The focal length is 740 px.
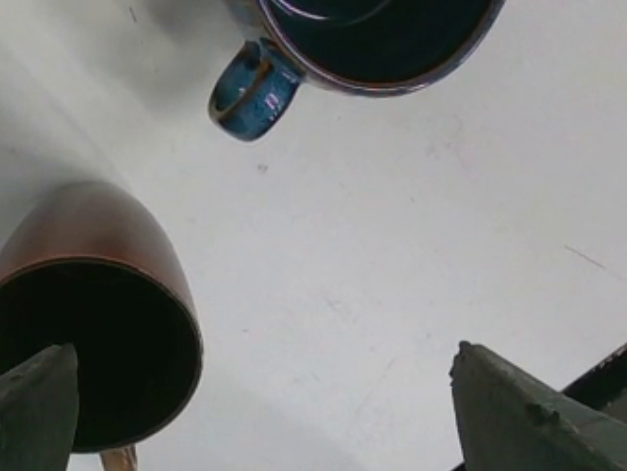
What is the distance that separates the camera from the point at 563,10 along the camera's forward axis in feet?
0.929

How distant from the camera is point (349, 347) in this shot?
12.97 inches

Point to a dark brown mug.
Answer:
[83,315]

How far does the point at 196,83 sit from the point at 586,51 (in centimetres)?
15.1

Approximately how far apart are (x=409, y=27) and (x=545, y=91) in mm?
81

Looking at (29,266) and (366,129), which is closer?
(29,266)

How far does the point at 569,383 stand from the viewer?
0.371 metres

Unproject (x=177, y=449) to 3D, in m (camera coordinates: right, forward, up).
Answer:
(-0.063, 0.334, -0.099)

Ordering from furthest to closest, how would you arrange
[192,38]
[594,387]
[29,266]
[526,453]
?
[594,387], [192,38], [29,266], [526,453]

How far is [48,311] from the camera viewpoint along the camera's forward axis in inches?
9.76

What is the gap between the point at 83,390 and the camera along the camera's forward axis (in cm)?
23.1

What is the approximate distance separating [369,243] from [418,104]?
6.0 cm

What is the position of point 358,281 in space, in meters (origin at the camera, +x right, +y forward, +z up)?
(0.019, 0.315, -0.020)

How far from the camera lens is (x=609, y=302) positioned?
0.352 m

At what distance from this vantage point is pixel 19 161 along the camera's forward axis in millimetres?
260

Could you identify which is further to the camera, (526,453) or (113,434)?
(113,434)

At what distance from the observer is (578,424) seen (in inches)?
3.94
